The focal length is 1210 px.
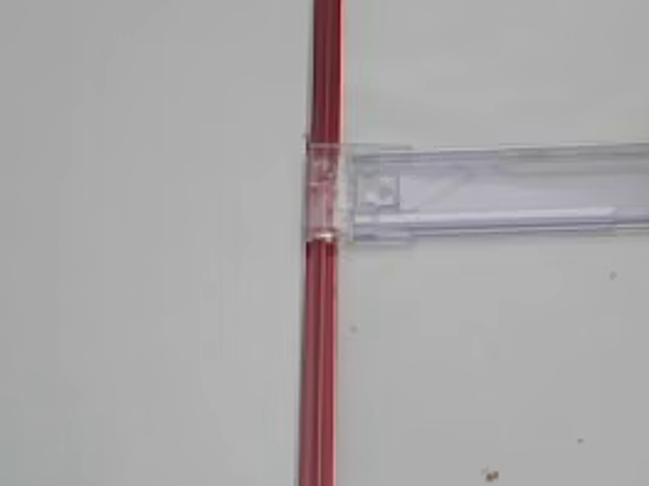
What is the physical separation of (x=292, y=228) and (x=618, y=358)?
0.376ft

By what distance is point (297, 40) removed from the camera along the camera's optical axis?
0.453m

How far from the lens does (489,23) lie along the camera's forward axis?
45.1cm

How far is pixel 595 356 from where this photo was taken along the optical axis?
1.208 feet

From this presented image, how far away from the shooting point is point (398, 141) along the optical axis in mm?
422

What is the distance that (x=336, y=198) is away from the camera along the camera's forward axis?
16.15 inches

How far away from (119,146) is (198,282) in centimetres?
6.7

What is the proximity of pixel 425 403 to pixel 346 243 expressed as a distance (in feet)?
0.212

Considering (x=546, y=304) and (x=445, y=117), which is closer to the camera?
(x=546, y=304)

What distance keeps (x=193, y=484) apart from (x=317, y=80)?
160 millimetres

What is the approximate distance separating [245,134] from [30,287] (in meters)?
0.092

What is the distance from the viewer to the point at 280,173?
16.48 inches

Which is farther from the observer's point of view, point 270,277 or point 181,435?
point 270,277

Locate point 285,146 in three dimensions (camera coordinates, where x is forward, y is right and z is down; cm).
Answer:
(42.5, -1.4, -3.4)

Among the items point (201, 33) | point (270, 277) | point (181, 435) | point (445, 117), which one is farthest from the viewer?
point (201, 33)

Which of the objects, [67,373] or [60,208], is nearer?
[67,373]

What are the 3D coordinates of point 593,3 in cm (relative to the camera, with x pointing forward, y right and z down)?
(45.1, 10.0, -8.9)

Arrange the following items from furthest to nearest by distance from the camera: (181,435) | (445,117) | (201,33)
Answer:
(201,33)
(445,117)
(181,435)

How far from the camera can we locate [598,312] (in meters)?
0.376

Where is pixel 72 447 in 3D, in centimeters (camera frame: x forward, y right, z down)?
(36.6, -7.6, 6.2)

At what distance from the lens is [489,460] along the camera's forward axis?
1.155 ft

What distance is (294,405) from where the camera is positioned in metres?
0.367

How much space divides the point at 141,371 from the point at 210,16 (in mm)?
154
